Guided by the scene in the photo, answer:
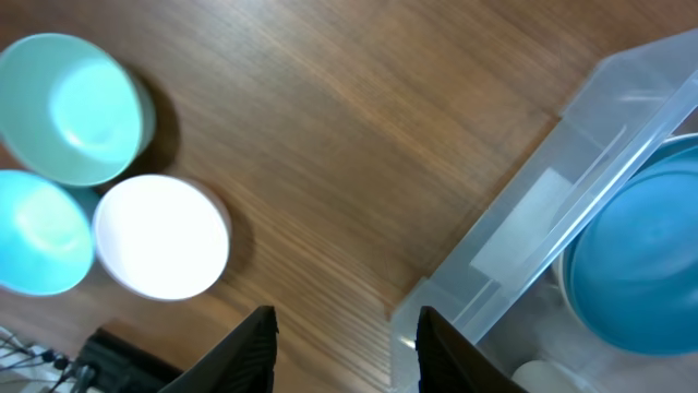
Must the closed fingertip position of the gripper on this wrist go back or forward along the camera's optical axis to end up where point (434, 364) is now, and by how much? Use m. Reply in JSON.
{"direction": "back", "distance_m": 0.019}

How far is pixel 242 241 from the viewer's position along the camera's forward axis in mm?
364

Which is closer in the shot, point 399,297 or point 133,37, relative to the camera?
point 133,37

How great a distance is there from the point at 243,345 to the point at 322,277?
310 mm

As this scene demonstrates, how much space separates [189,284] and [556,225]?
0.305 metres

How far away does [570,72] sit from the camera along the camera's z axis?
31.9 centimetres

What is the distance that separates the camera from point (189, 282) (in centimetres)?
32.5

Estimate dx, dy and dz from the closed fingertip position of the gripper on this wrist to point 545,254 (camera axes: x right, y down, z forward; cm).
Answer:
(12.6, 0.3, 13.0)

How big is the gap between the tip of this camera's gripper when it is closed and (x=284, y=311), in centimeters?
31.2

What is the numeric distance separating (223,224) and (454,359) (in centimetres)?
27.9

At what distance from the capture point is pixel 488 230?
14.06 inches

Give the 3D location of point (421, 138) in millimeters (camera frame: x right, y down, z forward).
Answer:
(68, -56, 335)

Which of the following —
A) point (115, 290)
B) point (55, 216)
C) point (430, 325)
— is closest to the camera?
point (430, 325)

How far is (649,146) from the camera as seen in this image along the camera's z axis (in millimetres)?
204

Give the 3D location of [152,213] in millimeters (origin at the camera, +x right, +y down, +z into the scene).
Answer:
(-184, 15, 328)

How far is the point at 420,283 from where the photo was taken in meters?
0.376

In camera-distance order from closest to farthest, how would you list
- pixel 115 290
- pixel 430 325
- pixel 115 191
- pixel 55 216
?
pixel 430 325, pixel 115 191, pixel 55 216, pixel 115 290

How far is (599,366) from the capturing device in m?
0.405

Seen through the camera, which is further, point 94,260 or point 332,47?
point 94,260

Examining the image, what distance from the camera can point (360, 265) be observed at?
1.215ft

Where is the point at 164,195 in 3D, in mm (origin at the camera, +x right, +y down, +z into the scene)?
(-165, -1, 314)

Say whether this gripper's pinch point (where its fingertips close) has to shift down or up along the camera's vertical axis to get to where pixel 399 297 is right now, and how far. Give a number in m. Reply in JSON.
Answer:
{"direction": "down", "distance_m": 0.074}

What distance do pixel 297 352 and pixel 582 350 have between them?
12.80 inches

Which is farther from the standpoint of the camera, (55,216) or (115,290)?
(115,290)

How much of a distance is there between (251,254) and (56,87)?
0.236 metres

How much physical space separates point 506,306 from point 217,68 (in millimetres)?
303

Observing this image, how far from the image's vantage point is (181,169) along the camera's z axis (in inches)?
13.52
